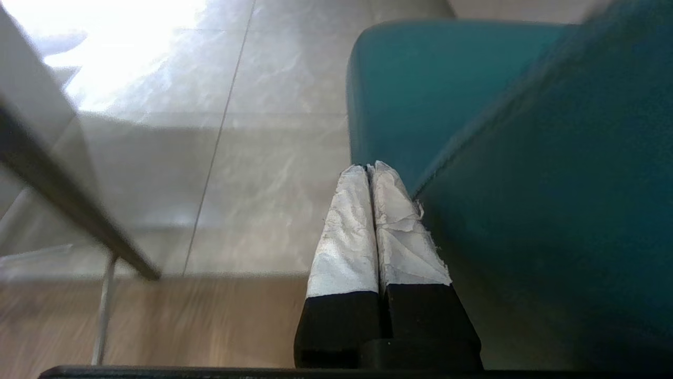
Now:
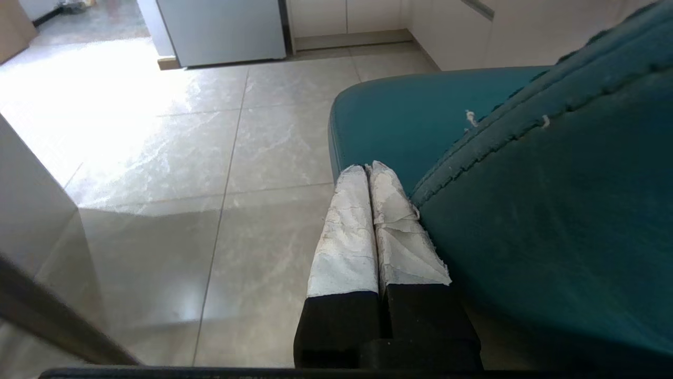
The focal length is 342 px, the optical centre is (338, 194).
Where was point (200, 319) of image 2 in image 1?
[194, 224]
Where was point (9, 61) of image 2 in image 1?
out of view
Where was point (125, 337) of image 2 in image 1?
[124, 232]
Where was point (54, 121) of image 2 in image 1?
[48, 20]
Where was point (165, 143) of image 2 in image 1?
[166, 58]
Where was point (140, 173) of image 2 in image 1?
[140, 85]
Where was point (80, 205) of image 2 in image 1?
[79, 109]
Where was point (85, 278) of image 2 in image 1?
[85, 177]
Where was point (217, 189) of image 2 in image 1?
[217, 108]
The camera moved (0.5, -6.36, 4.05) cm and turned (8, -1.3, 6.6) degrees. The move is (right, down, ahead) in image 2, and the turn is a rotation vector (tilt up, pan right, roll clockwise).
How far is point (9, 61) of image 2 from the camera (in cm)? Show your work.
In image 1: out of view, so can't triangulate
Depth ≈ 214.0 cm
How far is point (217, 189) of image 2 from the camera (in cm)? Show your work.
In image 1: (217, 108)
Lens distortion: small
Corrected for the turn = (217, 108) rotated by (-8, 1.3, -6.6) degrees = (222, 171)
Disparity in y = 171 - 189 = -18 px
Pixels from centre = 171 - 194 = -23 px
Depth = (focal length * move down - pixels from centre * move ahead) / disparity = (342 * (-6.36) - (-23) * 4.05) / (-18) = (-2175.12 - (-93.15)) / (-18) = -2081.97 / (-18) = 115.7 cm
